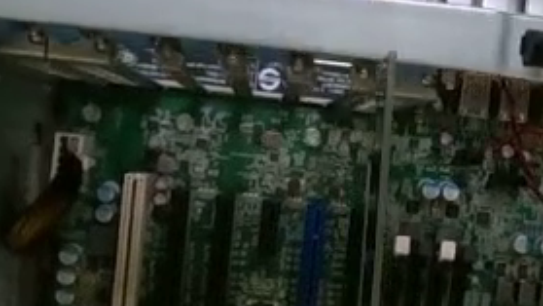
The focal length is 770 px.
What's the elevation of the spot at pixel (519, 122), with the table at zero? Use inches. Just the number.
0.8
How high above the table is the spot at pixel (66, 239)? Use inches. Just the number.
0.0
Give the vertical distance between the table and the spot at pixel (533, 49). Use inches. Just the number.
6.3
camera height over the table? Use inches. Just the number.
14.1
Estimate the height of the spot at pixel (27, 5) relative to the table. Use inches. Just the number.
6.3
